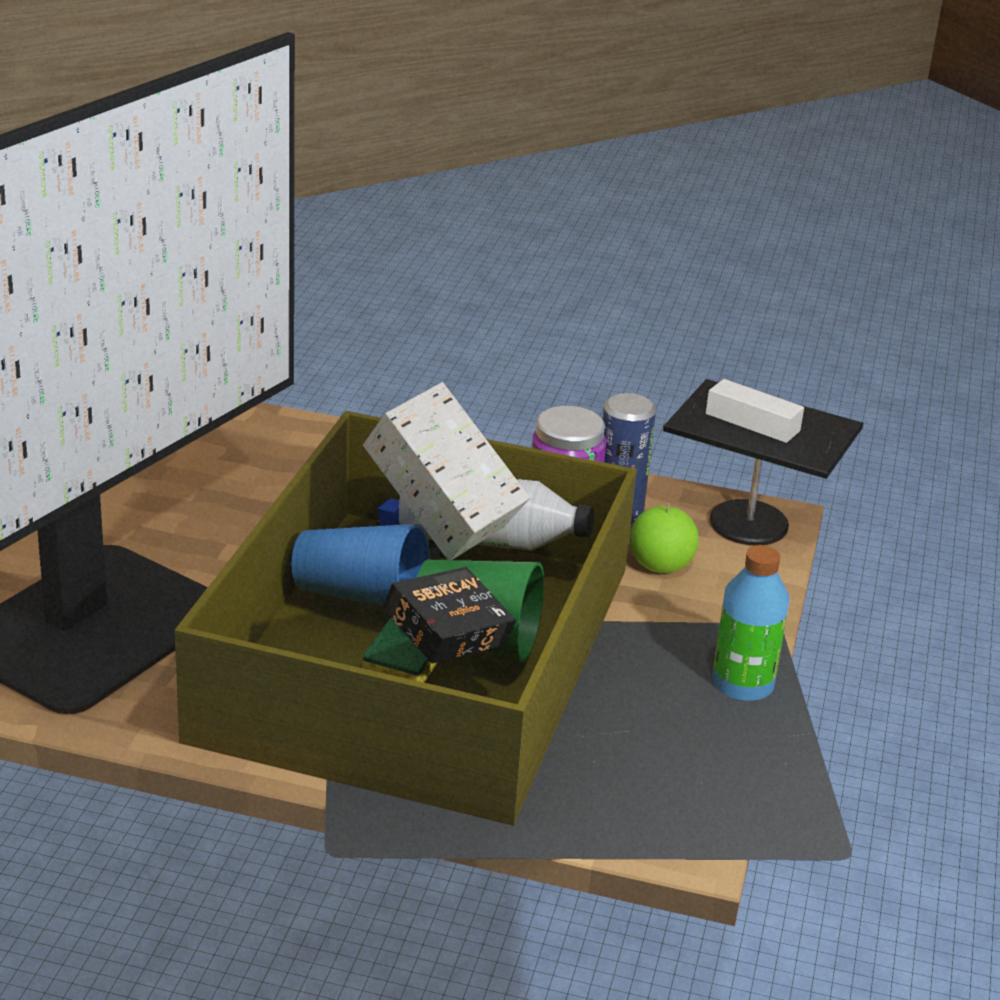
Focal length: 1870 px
| camera depth of the spot at pixel (x=731, y=682) | 1.70 m |
| camera depth of the spot at pixel (x=582, y=604) | 1.65 m |
| camera depth of the spot at pixel (x=374, y=653) | 1.68 m |
| camera depth of the box @ (x=449, y=614) | 1.59 m |
